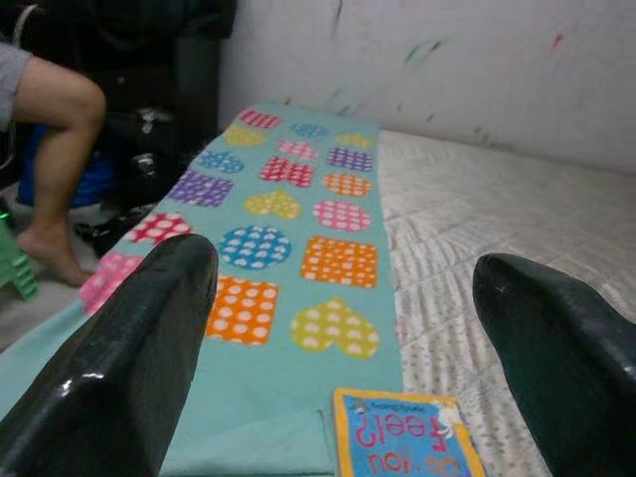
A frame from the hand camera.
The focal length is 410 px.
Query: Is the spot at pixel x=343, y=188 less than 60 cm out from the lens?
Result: no
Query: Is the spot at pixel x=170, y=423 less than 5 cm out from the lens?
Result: no
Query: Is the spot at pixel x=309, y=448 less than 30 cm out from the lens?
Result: no
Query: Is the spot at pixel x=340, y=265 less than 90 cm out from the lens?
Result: yes
